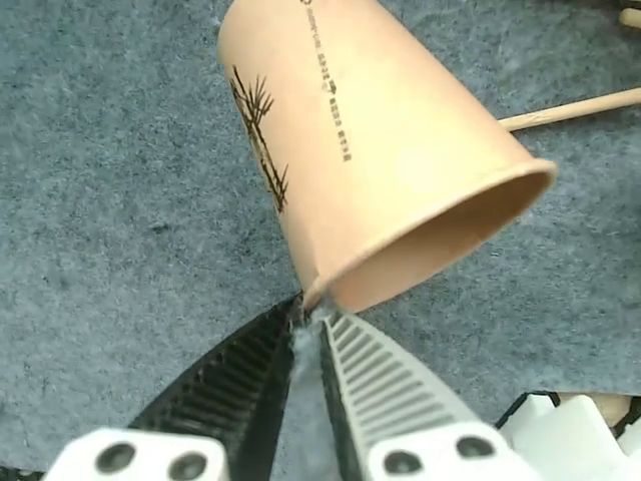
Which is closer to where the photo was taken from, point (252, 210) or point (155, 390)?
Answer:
Point (252, 210)
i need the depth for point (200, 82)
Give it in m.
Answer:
0.217 m
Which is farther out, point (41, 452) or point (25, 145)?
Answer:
Point (41, 452)
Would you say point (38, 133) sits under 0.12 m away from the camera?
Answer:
Nope
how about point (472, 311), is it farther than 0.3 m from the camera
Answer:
Nope
